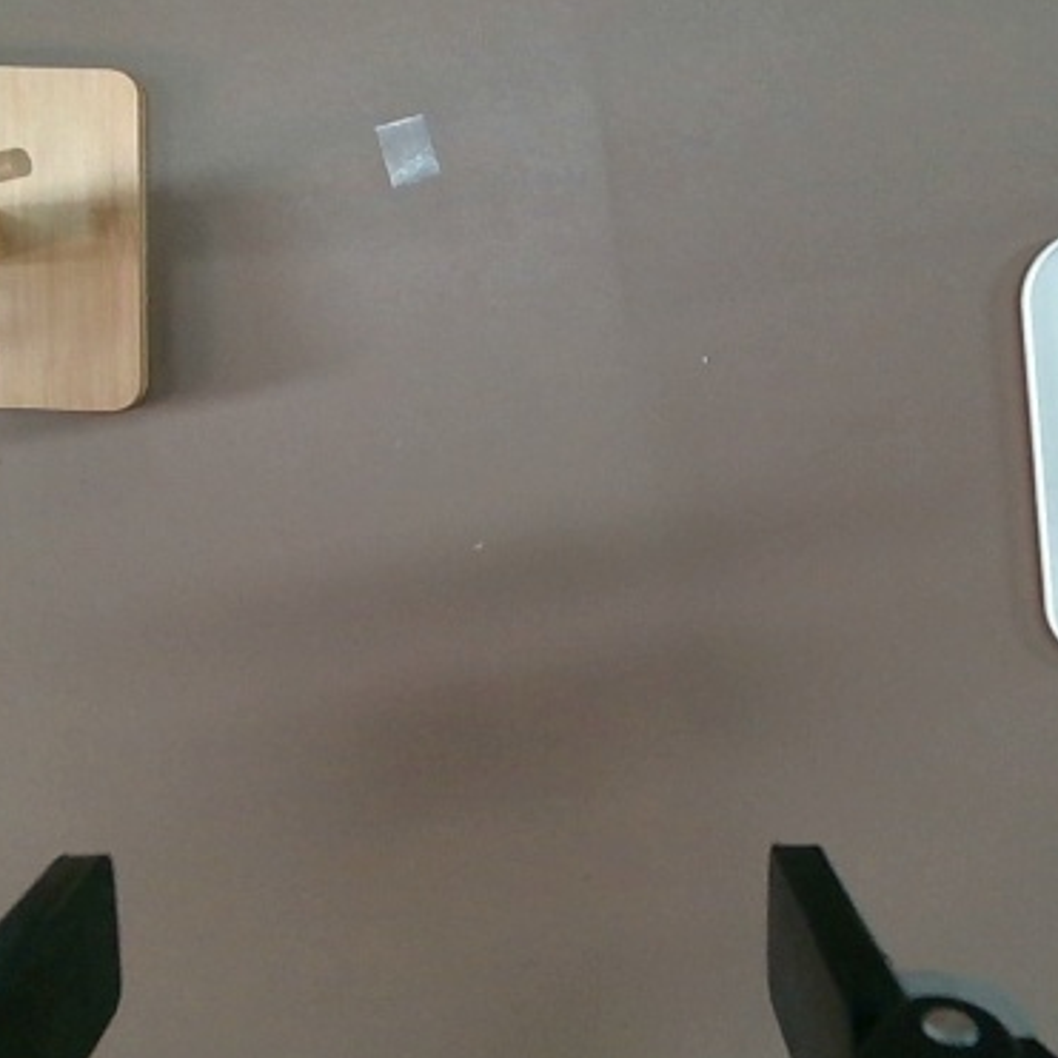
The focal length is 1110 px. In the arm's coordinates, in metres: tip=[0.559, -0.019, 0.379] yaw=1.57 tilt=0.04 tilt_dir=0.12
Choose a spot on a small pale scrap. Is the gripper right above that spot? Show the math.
Small pale scrap: at (409, 152)
Spot straight below the gripper: (495, 483)
Error right in the picture ≈ -0.037 m
Error up in the picture ≈ 0.161 m
Picture right, in the arm's axes = (cos(yaw), sin(yaw)) = (cos(1.57), sin(1.57)) = (0.001, 1.000)
Picture up, in the arm's axes = (-sin(yaw), cos(yaw)) = (-1.000, 0.001)
Move = error right · picture right + error up · picture up = -0.037 · (0.001, 1.000) + 0.161 · (-1.000, 0.001) = (-0.161, -0.037) m
Goal = tip + move = (0.559, -0.019) + (-0.161, -0.037) = (0.398, -0.056) m
Distance to move = √((-0.161)² + (-0.037)²) = 0.165 m
Lined up (within 0.02 m)? 0.165 ≥ 0.02, so no
